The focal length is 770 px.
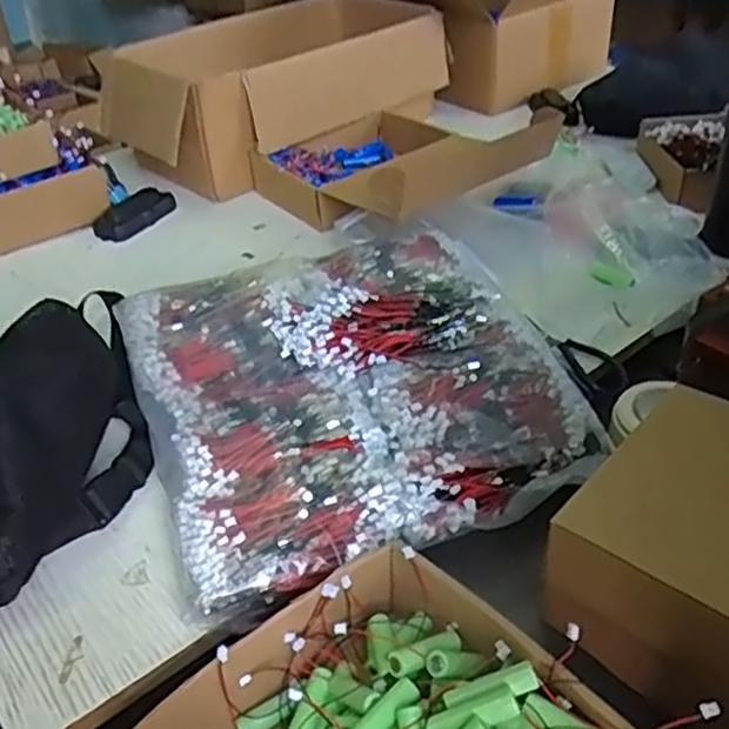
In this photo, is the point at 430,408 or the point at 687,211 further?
the point at 687,211

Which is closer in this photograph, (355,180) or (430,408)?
(430,408)

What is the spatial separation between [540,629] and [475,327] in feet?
0.785

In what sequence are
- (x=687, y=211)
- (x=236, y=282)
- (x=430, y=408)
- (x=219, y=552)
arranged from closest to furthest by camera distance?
(x=219, y=552)
(x=430, y=408)
(x=236, y=282)
(x=687, y=211)

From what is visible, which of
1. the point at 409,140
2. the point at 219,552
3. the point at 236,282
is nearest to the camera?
the point at 219,552

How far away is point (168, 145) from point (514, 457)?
1.972 feet

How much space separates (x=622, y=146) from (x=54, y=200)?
75.2 centimetres

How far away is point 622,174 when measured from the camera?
986 mm

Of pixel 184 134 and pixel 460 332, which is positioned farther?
pixel 184 134

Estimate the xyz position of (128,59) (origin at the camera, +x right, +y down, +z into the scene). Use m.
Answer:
(-0.293, -0.380, 0.960)

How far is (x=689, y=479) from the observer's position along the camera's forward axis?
466mm

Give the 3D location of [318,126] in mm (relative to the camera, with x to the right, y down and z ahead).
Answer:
(-61, -312, 1010)

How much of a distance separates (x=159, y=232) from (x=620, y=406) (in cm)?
59.0

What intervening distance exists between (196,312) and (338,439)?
8.11 inches

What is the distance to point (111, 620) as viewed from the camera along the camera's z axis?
48.7 centimetres

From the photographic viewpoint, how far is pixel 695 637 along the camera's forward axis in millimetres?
405

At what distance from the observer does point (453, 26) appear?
3.665 ft

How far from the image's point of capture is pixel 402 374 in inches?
22.93

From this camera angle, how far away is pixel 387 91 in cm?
105.2

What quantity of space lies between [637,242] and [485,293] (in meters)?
0.209

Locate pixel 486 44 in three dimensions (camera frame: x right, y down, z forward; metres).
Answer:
(0.177, -0.467, 1.124)

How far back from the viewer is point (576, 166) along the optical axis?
2.883ft

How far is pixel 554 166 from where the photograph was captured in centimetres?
88.5
